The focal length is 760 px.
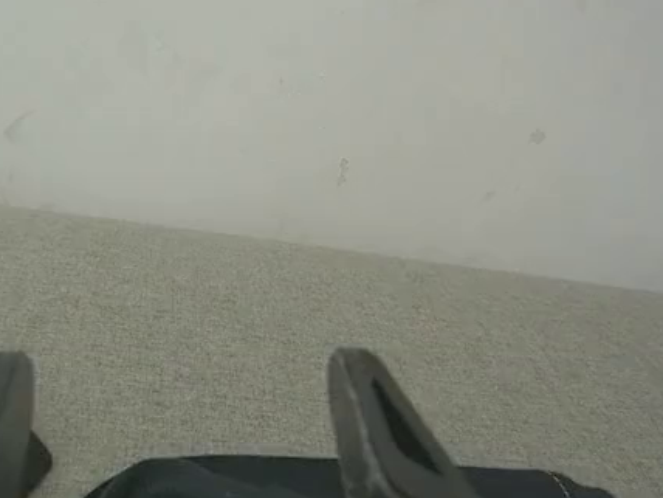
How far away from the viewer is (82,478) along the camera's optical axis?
0.746 ft

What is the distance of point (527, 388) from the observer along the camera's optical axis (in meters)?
0.333

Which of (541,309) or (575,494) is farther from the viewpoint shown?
(541,309)

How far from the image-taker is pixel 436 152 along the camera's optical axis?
551 mm

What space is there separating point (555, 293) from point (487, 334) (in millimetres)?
87

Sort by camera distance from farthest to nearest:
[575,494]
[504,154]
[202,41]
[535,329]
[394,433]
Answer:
1. [504,154]
2. [202,41]
3. [535,329]
4. [575,494]
5. [394,433]

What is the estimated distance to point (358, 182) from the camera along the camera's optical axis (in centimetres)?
55.6

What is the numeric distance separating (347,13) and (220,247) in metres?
0.185

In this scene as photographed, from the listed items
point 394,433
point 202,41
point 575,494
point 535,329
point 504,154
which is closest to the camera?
point 394,433

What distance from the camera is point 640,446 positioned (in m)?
0.315

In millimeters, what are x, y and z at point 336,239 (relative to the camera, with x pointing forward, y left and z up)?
(578, -3, 7)

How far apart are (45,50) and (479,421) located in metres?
0.356

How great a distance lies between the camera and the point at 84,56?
486mm

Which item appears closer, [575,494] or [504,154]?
[575,494]

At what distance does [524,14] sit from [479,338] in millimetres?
242

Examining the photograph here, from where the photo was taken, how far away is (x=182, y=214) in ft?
1.815

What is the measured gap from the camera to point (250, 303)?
13.65 inches

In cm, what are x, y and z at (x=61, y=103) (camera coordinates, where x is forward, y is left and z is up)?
(49.9, 18.2, 9.9)

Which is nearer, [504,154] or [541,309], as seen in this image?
[541,309]

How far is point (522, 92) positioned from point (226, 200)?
212 mm

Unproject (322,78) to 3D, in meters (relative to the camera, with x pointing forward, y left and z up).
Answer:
(0.513, 0.007, 0.112)

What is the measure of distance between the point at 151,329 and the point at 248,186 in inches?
9.95

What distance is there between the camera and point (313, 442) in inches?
10.46
